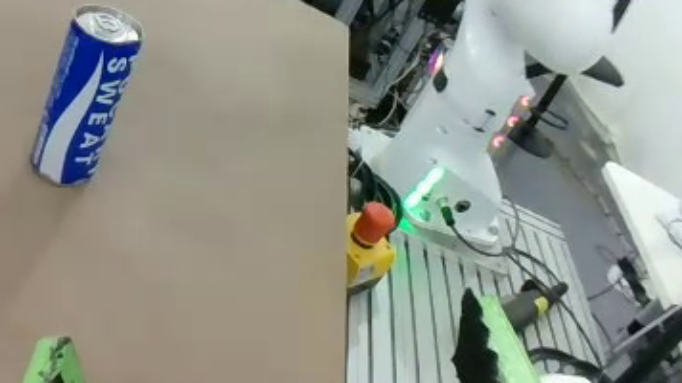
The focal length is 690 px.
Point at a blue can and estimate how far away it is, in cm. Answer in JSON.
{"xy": [104, 41], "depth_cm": 46.0}
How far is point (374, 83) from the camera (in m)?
2.821
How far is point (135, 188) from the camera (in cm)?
55.8
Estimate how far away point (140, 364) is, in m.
0.425
